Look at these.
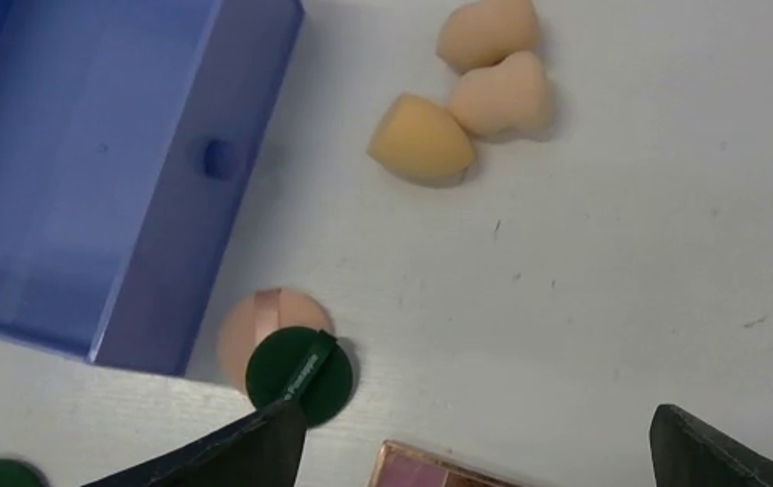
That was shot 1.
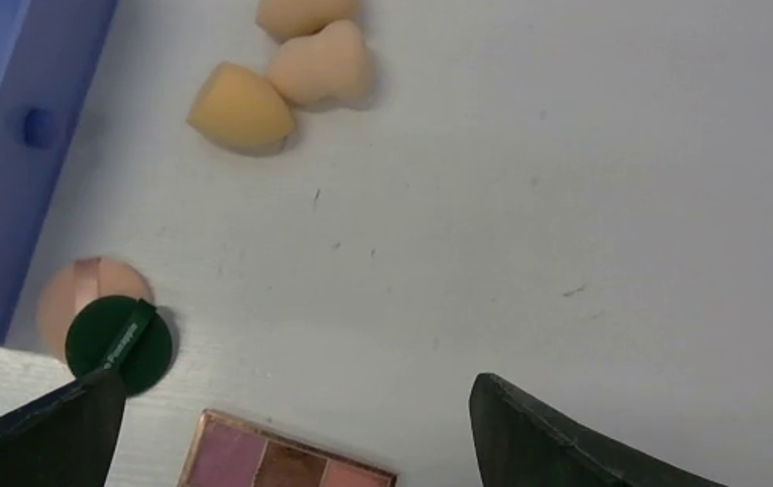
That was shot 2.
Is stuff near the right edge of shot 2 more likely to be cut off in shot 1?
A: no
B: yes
B
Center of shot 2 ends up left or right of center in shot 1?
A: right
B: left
A
